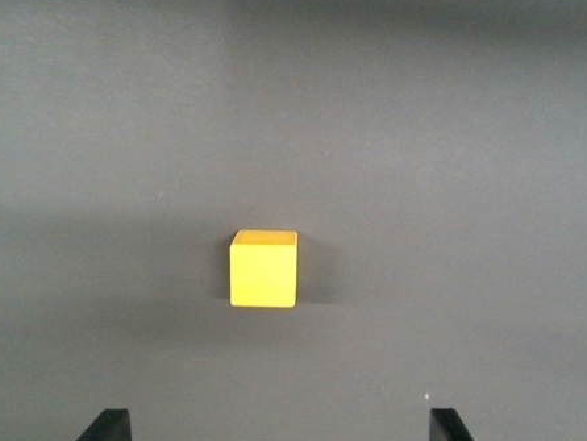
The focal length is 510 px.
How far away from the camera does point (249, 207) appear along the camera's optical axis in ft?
1.403

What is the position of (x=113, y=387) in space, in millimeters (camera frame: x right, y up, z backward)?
(-165, -153, -461)

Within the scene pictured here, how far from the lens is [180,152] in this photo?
42.0 centimetres

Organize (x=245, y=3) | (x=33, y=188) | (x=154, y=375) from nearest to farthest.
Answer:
(x=245, y=3) → (x=33, y=188) → (x=154, y=375)

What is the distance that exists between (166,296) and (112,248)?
0.202 ft

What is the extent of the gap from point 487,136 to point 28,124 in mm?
373

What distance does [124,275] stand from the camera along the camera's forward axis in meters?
0.440

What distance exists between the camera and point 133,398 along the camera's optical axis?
0.462 m

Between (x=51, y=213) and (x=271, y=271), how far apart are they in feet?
0.651

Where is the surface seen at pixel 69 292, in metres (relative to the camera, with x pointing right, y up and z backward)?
(-0.196, -0.064, -0.445)

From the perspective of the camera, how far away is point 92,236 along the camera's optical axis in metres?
0.435

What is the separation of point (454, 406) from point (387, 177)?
0.730 feet

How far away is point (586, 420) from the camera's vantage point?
45.9cm

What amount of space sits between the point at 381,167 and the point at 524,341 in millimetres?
205

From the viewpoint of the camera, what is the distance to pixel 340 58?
0.405 meters

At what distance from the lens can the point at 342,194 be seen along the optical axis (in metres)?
0.424

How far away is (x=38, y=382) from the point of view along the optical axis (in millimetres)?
461

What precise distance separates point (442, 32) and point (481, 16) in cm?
3.1

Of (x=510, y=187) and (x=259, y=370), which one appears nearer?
(x=510, y=187)

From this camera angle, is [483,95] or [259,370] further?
[259,370]

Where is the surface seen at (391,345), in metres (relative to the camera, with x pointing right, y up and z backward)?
(0.088, -0.112, -0.448)

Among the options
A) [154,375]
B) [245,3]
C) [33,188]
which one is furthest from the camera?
[154,375]

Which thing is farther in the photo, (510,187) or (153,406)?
(153,406)
